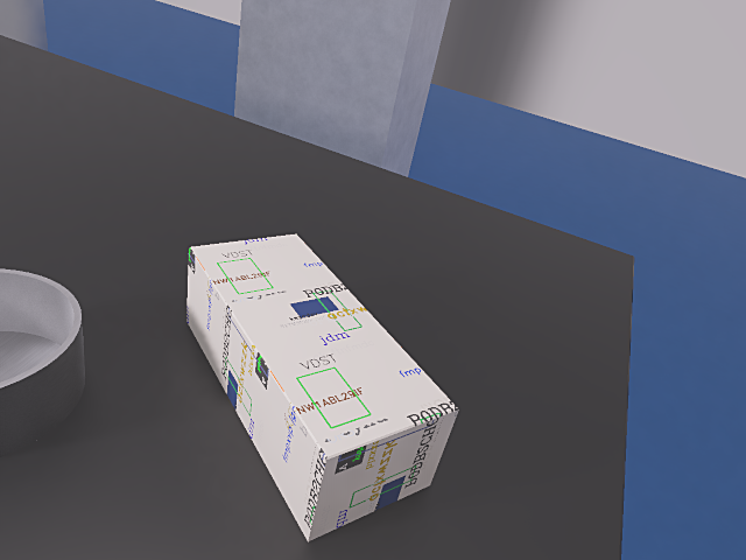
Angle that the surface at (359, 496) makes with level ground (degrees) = 90
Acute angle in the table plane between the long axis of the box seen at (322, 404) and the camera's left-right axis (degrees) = 57
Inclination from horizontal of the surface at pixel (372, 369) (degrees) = 0
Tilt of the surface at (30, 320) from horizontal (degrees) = 88
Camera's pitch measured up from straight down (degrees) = 58
